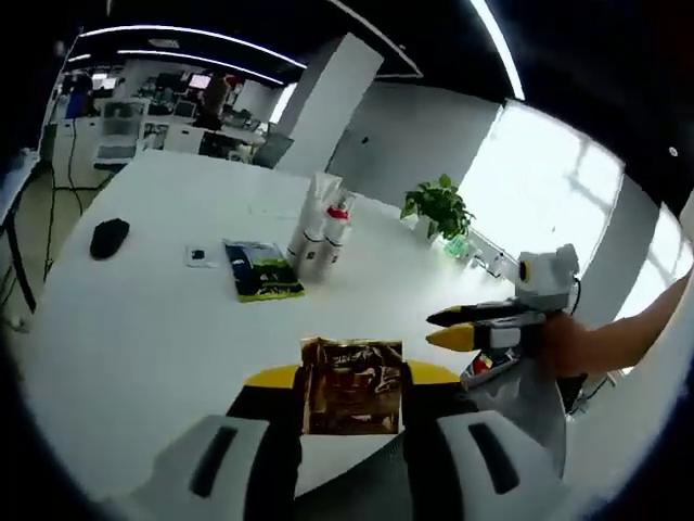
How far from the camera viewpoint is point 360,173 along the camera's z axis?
10.893ft

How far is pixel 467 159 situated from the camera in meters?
2.260

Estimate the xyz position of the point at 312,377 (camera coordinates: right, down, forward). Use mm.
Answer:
(-19, 57, 101)

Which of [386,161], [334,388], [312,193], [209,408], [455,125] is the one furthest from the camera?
[386,161]

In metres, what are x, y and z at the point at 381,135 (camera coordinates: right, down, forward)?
(0.458, -1.902, 3.069)

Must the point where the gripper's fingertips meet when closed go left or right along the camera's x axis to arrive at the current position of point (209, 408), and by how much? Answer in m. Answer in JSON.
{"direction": "left", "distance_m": 0.134}

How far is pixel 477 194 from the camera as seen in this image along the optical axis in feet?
7.358

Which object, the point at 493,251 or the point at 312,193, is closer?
the point at 312,193

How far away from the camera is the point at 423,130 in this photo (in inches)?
103.42

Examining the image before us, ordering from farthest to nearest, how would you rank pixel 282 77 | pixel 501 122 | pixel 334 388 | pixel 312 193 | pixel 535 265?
pixel 282 77 > pixel 501 122 > pixel 312 193 > pixel 535 265 > pixel 334 388

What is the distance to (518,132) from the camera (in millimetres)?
1789

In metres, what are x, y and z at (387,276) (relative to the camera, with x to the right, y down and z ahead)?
(0.096, 0.039, 0.595)

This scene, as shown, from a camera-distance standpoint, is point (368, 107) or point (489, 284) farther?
point (368, 107)

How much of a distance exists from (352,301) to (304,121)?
2.727 metres

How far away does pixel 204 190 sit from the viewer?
0.535 meters

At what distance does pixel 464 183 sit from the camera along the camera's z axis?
2.348 m

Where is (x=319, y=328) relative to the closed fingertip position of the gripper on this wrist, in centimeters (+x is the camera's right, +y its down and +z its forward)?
(-4.4, 4.9, 20.5)

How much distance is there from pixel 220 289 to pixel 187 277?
0.059 m

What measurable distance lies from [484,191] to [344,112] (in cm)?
202.2

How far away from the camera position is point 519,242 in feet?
6.240

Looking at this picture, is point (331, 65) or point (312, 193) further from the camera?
point (331, 65)

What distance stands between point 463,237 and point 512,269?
1.262m

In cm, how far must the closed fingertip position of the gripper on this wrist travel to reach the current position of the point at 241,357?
17.2

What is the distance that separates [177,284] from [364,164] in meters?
3.395

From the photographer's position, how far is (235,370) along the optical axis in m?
0.210

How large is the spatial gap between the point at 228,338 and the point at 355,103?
3.214m

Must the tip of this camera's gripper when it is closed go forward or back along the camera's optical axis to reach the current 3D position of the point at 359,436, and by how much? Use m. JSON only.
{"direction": "forward", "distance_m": 0.076}
